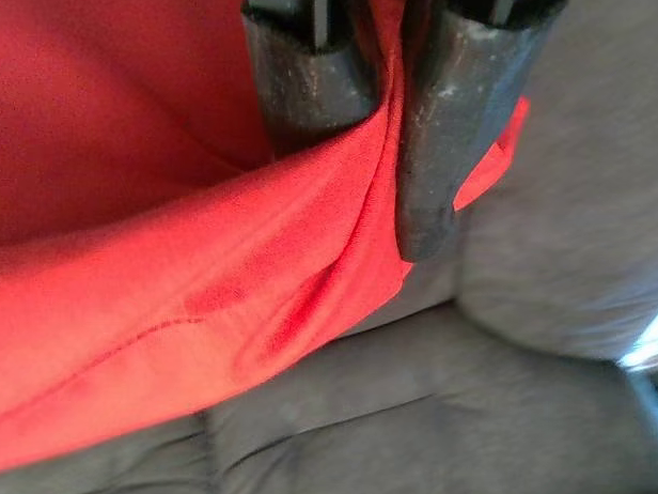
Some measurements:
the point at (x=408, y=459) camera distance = 0.60 m
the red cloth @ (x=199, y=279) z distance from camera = 0.06 m
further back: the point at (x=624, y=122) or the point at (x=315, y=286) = the point at (x=624, y=122)
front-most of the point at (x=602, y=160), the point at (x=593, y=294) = the point at (x=602, y=160)
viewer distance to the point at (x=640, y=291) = 0.49 m
